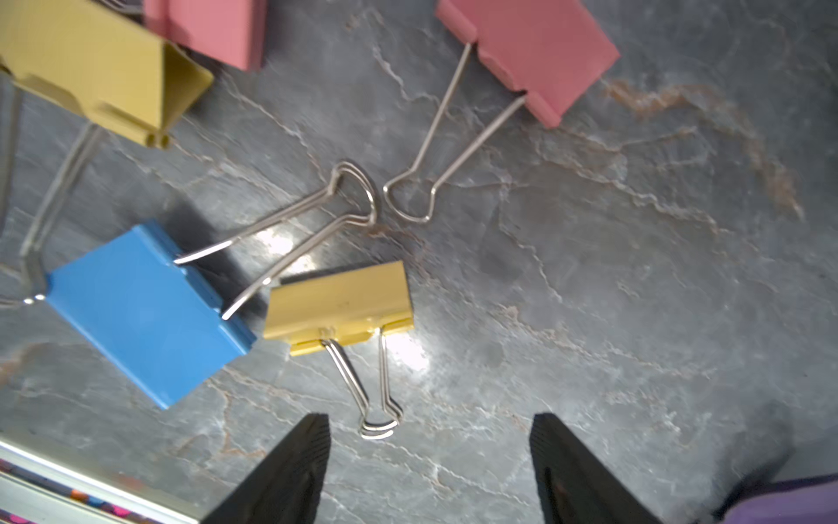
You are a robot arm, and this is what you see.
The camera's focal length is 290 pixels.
The yellow clip at (x=338, y=306) — how wide is it in reality? Answer: 27 mm
Before I go further, how long is the yellow clip at (x=338, y=306)? Answer: 51 mm
